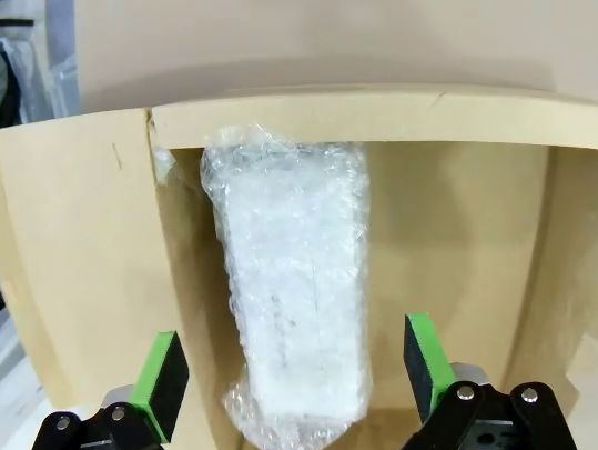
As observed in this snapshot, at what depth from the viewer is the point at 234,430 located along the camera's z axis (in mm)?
218

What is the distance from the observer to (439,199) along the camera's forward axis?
212 millimetres

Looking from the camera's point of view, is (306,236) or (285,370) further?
(285,370)

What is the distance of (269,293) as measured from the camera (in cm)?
15.4

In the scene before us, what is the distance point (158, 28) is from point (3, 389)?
1500 mm

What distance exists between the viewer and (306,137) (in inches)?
4.78

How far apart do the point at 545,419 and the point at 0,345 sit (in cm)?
184.2

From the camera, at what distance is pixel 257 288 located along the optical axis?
15.3cm

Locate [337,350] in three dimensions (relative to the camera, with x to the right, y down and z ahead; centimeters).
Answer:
(1.7, 5.4, 16.9)

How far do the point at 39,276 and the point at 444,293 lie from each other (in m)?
0.251

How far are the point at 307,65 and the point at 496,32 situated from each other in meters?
0.101

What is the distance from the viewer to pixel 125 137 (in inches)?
5.32

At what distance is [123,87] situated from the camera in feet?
0.695

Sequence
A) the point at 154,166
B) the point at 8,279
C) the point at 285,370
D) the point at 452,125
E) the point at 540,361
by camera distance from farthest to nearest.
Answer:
1. the point at 8,279
2. the point at 540,361
3. the point at 285,370
4. the point at 154,166
5. the point at 452,125

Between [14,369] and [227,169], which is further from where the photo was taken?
[14,369]

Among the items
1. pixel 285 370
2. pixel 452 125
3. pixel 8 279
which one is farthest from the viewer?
pixel 8 279

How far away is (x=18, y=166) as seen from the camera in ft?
0.604

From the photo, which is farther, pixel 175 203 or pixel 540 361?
pixel 540 361

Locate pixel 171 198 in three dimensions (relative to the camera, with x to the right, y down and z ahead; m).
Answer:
(-0.049, -0.010, 0.148)

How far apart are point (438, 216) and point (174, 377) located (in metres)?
0.161

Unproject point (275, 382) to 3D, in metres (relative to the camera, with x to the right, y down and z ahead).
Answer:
(-0.010, 0.071, 0.171)

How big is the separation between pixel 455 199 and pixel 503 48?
3.41 inches

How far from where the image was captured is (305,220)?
0.144m
